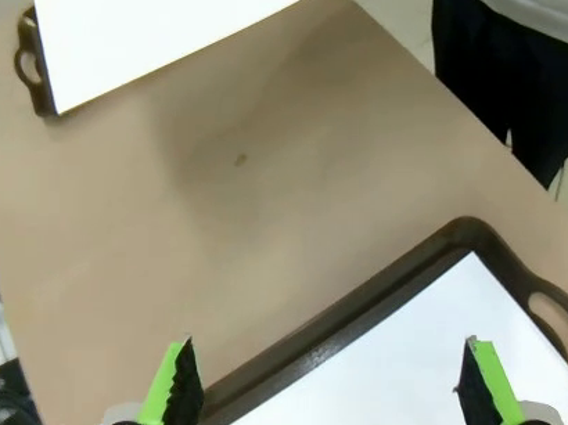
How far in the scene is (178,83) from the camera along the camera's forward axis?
62.8 centimetres

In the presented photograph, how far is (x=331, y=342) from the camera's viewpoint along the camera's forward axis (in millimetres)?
456

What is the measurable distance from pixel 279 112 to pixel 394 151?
143 millimetres

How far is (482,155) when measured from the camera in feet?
1.644

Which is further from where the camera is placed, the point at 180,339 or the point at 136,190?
the point at 136,190

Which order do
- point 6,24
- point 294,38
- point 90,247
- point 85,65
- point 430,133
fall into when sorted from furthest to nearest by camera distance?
point 6,24 → point 294,38 → point 90,247 → point 430,133 → point 85,65

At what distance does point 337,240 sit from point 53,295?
341mm

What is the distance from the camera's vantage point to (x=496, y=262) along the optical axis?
0.442m

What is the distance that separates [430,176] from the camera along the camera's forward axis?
0.505 meters

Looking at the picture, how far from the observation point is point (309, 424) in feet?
1.413

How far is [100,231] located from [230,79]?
0.805 ft

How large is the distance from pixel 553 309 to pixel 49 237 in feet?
1.890

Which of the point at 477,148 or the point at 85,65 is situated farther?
the point at 477,148

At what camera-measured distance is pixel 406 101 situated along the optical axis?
54.6 centimetres

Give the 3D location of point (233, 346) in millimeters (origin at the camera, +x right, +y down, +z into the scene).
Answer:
(-51, 132, 482)

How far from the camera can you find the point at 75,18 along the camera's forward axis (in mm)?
350

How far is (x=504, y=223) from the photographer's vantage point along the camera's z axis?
0.468 m

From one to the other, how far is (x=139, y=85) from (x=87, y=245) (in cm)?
22.7

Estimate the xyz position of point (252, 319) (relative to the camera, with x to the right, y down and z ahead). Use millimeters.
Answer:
(-32, 105, 488)

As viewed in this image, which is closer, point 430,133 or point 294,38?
point 430,133

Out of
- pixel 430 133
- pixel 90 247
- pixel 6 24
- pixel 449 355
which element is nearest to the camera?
pixel 449 355

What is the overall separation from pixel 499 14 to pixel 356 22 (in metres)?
0.191

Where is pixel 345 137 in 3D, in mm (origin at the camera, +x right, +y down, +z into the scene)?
(67, -82, 544)
